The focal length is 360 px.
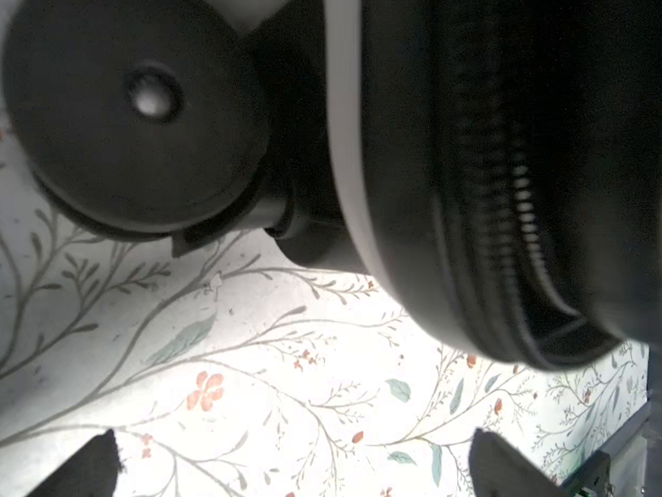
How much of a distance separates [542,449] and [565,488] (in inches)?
2.99

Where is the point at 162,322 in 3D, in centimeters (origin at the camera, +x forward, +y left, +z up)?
(12.4, 6.1, -2.4)

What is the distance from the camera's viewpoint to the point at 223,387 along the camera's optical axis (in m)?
0.14

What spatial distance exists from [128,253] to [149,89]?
0.197ft

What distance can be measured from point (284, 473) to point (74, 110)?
0.16 metres

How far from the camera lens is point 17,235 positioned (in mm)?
96

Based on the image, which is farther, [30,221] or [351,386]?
[351,386]

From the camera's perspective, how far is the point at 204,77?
8.2cm

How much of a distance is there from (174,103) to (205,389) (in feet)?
0.33

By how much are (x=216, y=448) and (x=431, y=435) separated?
146 mm

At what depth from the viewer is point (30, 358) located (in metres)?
0.10

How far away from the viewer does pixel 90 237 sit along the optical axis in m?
0.11

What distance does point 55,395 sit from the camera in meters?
0.10

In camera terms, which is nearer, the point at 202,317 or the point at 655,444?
the point at 202,317

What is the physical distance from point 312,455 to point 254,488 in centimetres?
3.1

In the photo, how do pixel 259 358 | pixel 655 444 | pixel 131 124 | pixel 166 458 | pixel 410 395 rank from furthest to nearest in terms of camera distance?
pixel 655 444 > pixel 410 395 > pixel 259 358 > pixel 166 458 > pixel 131 124

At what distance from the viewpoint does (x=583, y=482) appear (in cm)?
40.0

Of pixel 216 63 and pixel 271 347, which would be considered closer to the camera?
pixel 216 63

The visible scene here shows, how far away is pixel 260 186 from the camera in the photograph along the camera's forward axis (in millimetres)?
95

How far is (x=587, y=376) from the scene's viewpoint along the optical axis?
40.3cm

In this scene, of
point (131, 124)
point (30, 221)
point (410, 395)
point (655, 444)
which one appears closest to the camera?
point (131, 124)

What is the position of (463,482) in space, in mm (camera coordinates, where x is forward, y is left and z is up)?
(264, -89, -150)

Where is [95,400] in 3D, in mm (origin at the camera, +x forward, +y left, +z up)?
(112, 78, -46)
